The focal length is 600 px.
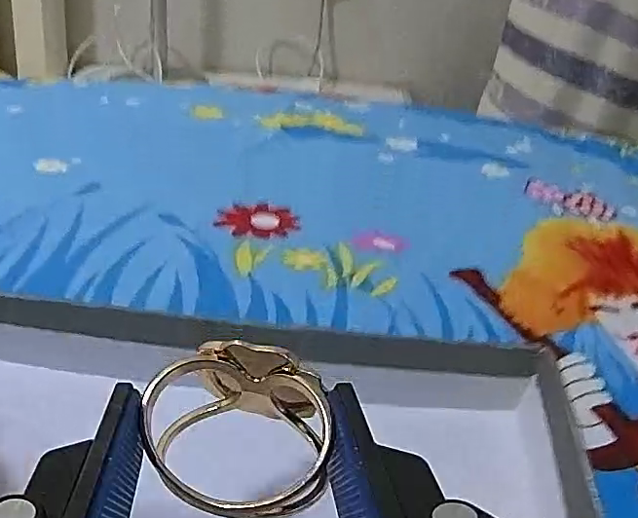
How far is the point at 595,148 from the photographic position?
0.432 metres

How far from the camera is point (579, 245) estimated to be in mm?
310

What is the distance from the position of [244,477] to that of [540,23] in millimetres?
562

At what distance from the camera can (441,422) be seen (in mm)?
198

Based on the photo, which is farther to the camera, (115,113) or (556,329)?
(115,113)

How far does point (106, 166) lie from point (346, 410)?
0.257 m

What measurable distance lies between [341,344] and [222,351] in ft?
0.233

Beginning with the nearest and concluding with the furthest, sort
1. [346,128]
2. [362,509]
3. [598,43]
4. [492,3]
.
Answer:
1. [362,509]
2. [346,128]
3. [598,43]
4. [492,3]

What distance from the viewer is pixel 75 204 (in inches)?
11.25

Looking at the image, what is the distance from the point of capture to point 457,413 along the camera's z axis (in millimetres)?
202

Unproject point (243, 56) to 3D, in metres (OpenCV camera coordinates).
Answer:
(-0.108, -0.306, 0.872)

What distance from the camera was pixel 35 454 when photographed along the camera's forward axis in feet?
0.542

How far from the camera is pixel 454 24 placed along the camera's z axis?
83.7 cm

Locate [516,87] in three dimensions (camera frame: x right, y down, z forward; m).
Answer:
(0.214, -0.179, 0.599)

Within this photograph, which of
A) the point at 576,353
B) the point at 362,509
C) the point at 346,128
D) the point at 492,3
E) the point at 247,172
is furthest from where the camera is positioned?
the point at 492,3

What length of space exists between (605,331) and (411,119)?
0.218 meters

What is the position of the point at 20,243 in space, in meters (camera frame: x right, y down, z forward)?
(-0.138, -0.007, 0.256)

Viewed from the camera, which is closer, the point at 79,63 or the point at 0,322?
the point at 0,322

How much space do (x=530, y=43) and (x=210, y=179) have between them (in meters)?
0.425

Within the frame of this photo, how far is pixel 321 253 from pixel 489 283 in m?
0.080

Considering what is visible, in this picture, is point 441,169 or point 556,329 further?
point 441,169

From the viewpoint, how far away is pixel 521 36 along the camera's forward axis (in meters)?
0.592

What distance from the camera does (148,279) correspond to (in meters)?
0.246
